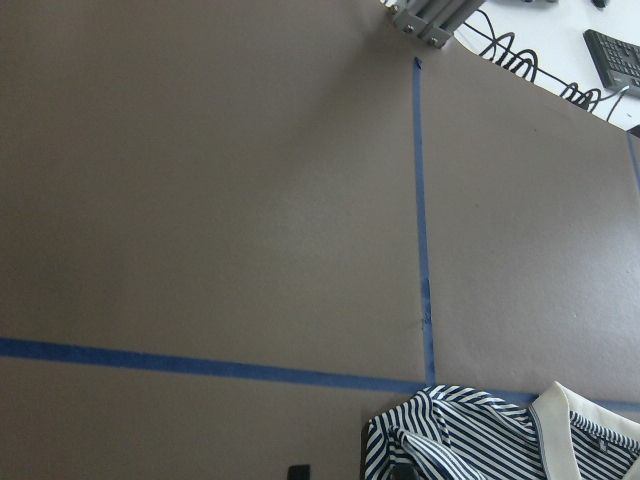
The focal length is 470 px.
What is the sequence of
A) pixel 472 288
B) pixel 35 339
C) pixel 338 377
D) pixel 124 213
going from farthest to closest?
pixel 472 288 → pixel 338 377 → pixel 124 213 → pixel 35 339

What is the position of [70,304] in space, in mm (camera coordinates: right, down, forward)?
(-146, 36, 272)

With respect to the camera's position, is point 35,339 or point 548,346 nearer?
point 35,339

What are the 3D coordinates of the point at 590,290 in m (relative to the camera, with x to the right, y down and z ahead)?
(0.302, 0.053, 0.519)

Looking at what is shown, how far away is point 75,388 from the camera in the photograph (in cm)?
26.0

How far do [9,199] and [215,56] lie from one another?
7.53 inches

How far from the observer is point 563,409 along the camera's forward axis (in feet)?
1.35

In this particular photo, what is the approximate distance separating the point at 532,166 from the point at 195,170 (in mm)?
397

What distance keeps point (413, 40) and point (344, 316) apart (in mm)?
331

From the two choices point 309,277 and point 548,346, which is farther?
point 548,346

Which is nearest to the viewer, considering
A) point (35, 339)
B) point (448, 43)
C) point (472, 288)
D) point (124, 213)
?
point (35, 339)

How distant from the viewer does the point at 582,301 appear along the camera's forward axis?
505 millimetres

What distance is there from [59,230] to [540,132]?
1.757 feet

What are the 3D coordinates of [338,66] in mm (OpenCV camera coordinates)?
(17, -168, 443)

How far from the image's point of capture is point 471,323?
0.41 metres

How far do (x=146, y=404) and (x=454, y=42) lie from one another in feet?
1.65

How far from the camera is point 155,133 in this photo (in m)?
0.33

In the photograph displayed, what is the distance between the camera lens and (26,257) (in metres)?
0.27

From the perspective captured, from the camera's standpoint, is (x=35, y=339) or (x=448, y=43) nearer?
(x=35, y=339)

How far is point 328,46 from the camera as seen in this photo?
0.45 metres

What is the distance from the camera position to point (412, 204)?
428 mm

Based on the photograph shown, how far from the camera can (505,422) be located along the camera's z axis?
39.0 cm

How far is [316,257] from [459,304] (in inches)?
5.75
